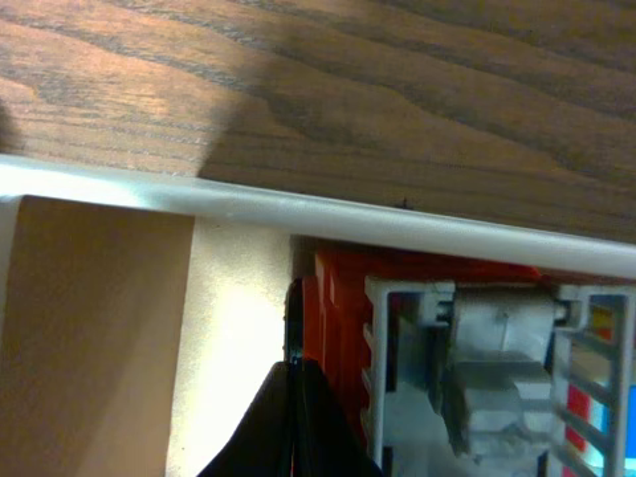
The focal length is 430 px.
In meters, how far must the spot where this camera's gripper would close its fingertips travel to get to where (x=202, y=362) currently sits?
0.063

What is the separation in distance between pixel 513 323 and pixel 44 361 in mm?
81

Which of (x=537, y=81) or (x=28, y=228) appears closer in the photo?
(x=28, y=228)

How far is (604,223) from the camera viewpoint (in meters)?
0.146

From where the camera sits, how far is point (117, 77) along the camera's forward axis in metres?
0.140

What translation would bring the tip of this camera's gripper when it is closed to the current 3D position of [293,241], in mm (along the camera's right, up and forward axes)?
(-3, 33, 49)

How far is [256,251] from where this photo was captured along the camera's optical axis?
0.471 ft

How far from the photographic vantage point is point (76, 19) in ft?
0.451

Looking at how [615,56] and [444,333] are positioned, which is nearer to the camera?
[444,333]

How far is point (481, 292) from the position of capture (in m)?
0.079

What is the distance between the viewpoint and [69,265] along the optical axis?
71 millimetres

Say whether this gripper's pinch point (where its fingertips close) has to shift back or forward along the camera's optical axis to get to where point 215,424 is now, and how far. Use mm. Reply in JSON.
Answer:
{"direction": "forward", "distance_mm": 55}

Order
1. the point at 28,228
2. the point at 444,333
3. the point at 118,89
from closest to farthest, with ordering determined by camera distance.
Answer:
the point at 28,228 < the point at 444,333 < the point at 118,89

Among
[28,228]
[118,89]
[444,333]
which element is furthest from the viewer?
[118,89]

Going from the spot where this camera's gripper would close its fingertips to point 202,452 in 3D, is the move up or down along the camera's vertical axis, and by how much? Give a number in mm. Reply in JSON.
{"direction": "down", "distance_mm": 42}

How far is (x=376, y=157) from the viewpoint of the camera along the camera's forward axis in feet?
0.469

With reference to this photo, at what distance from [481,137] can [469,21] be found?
0.037m

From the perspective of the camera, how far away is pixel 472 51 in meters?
0.140

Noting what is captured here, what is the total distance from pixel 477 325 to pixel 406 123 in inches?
3.26

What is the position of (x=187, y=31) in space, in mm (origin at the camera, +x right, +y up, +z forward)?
(-43, 68, 138)

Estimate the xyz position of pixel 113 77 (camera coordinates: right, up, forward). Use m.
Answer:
(-0.069, 0.054, 0.139)

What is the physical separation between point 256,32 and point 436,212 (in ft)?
0.275

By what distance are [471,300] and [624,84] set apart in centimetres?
11.3

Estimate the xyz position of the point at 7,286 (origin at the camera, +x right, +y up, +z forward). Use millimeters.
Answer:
(-42, -7, 56)

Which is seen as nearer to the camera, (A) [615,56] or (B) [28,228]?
(B) [28,228]

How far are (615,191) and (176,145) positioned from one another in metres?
0.145

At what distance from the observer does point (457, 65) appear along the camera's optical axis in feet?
0.461
